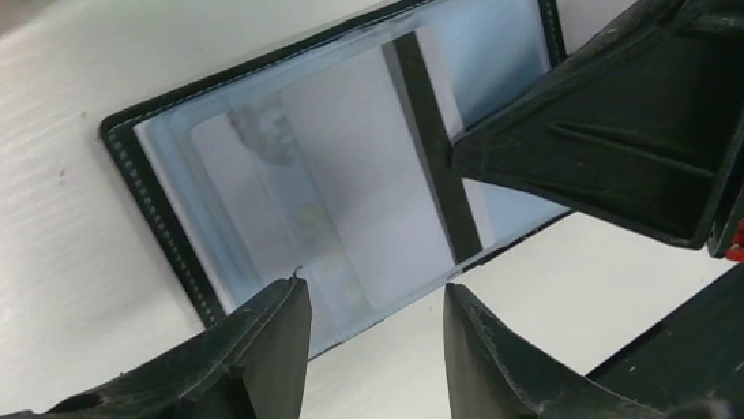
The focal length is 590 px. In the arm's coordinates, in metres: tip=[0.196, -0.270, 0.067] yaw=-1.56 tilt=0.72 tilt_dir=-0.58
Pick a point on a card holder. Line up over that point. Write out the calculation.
Card holder: at (281, 161)
Going straight down, the gripper lands at: (309, 233)
Error right in the picture ≈ -0.008 m
Error up in the picture ≈ 0.024 m
Picture right, in the arm's axes = (cos(yaw), sin(yaw)) = (cos(-1.56), sin(-1.56)) = (0.011, -1.000)
Picture up, in the arm's axes = (-sin(yaw), cos(yaw)) = (1.000, 0.011)
Move = error right × picture right + error up × picture up = -0.008 × (0.011, -1.000) + 0.024 × (1.000, 0.011) = (0.024, 0.008) m
Goal = tip + move = (0.196, -0.270) + (0.024, 0.008) = (0.220, -0.262) m
Distance to move = √(0.024² + 0.008²) = 0.025 m
Lined up before the move (within 0.02 m)? 0.025 ≥ 0.02, so no
